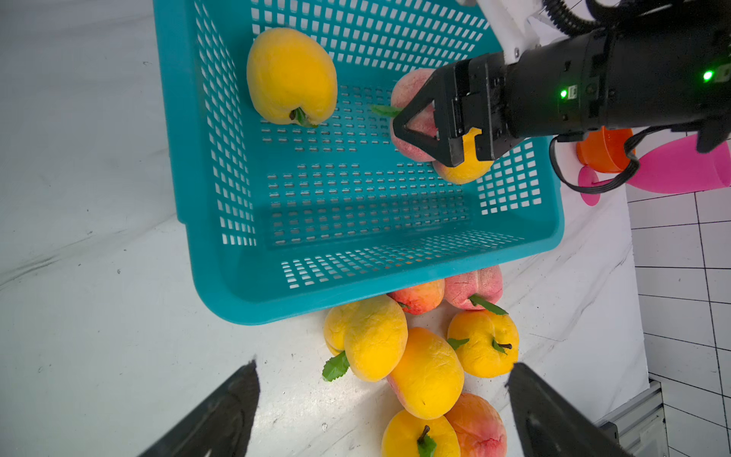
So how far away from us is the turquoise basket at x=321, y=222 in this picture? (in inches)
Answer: The camera is 10.9 inches from the turquoise basket.
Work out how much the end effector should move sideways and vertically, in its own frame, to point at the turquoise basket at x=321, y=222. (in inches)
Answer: The gripper should go 2.3 inches left and 1.2 inches down.
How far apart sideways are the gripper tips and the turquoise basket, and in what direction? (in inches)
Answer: Maybe 2.3 inches left.
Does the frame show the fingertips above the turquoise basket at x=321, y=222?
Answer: No.
